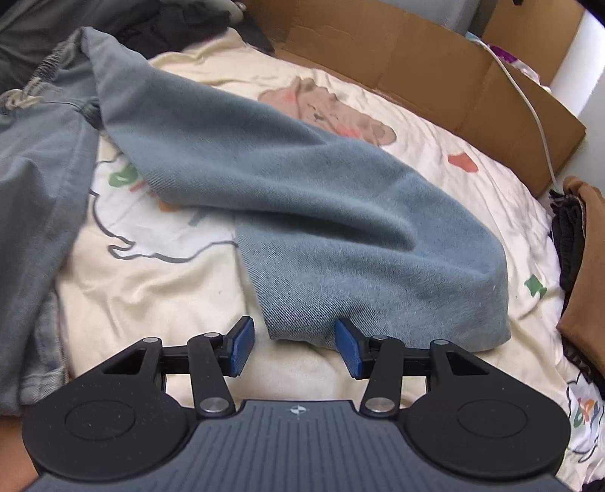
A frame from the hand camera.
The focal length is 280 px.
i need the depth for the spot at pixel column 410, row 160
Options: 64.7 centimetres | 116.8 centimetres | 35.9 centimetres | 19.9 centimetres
35.9 centimetres
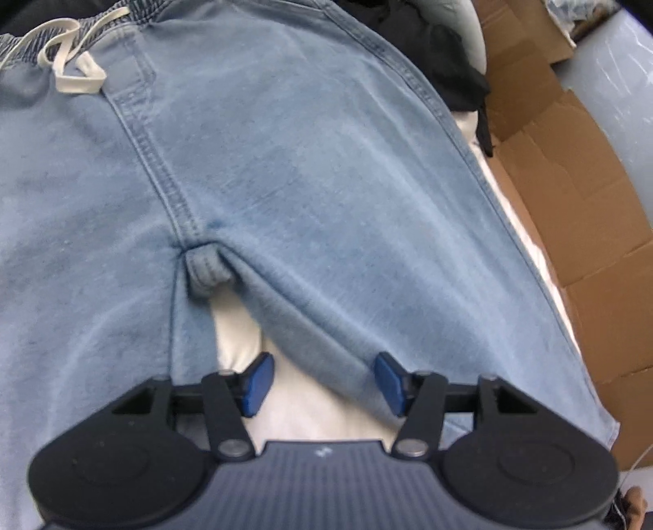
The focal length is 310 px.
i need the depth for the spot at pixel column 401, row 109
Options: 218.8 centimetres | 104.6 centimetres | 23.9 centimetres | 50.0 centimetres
23.9 centimetres
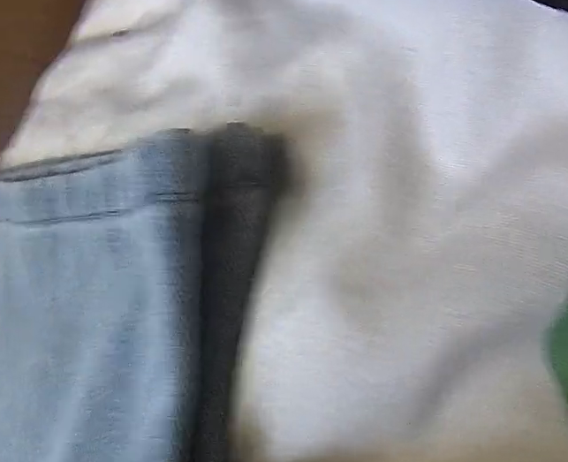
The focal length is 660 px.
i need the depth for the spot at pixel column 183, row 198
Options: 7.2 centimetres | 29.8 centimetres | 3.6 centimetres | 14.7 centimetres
14.7 centimetres
